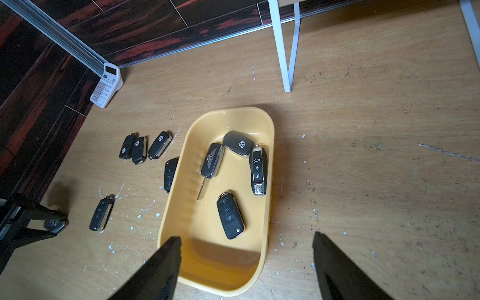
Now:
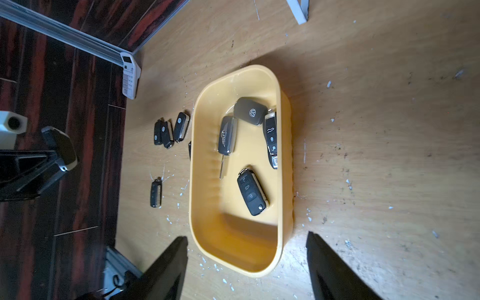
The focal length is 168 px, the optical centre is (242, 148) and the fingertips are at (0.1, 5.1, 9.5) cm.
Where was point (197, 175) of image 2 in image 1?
[176, 191]
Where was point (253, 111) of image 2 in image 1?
[243, 143]
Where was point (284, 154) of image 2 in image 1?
[271, 182]
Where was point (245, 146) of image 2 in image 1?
[227, 173]
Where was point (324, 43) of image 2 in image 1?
[301, 109]
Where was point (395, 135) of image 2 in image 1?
[346, 178]
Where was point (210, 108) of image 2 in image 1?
[202, 133]
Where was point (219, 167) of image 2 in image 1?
[199, 188]
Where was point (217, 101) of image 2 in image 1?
[210, 129]
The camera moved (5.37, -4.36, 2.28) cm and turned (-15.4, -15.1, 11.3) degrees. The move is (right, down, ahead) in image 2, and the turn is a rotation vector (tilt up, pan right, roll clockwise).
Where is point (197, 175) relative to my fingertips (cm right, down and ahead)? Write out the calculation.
Same point in image 1: (176, 191)
Lens distortion: small
Without the rotation = (176, 191) rotated by (15.4, 15.1, -11.3) degrees = (229, 151)
Shift in x = 229 - 197 = 32 px
Pixels from centre = 229 - 242 = -13 px
Depth = (focal length · move right - pixels from centre · move ahead) / shift = (168 · 5.37 - (-13) · 2.28) / 32 = (902.16 - (-29.64)) / 32 = 931.8 / 32 = 29.1 cm
Right of the camera ≈ -7.9 cm
Down from the camera ≈ 4.3 cm
Offset = (right, down, depth) - fingertips = (-7.9, 4.3, 29.1) - (0.1, 5.1, 9.5) = (-8.0, -0.8, 19.6) cm
Between the fingers? no
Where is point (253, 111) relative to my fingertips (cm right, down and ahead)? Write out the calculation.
Same point in image 1: (243, 143)
Lens distortion: small
Without the rotation = (243, 143) rotated by (15.4, 15.1, -11.3) degrees = (284, 90)
Shift in x = 284 - 253 = 31 px
Pixels from centre = 284 - 242 = 42 px
Depth = (focal length · move right - pixels from centre · move ahead) / shift = (168 · 5.37 - 42 · 2.28) / 31 = (902.16 - 95.76) / 31 = 806.4 / 31 = 26.0 cm
Right of the camera ≈ 1.7 cm
Down from the camera ≈ -5.3 cm
Offset = (right, down, depth) - fingertips = (1.7, -5.3, 26.0) - (0.1, 5.1, 9.5) = (1.6, -10.4, 16.5) cm
Between the fingers? no
